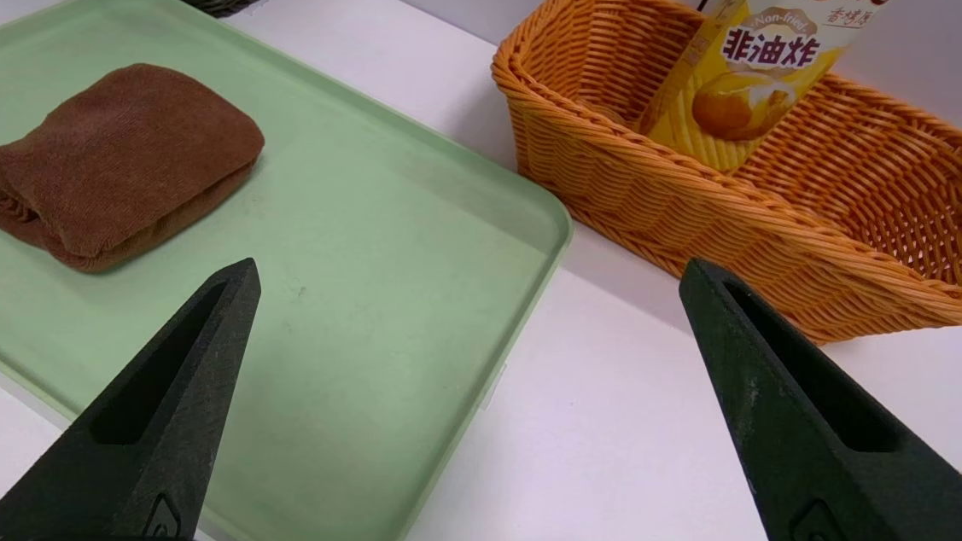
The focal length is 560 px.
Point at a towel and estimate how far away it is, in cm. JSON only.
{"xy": [117, 160], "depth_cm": 25.2}
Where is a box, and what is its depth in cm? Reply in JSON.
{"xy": [757, 66], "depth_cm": 27.9}
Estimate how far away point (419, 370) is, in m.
0.276
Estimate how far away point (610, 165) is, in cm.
30.2
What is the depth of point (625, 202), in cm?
32.6
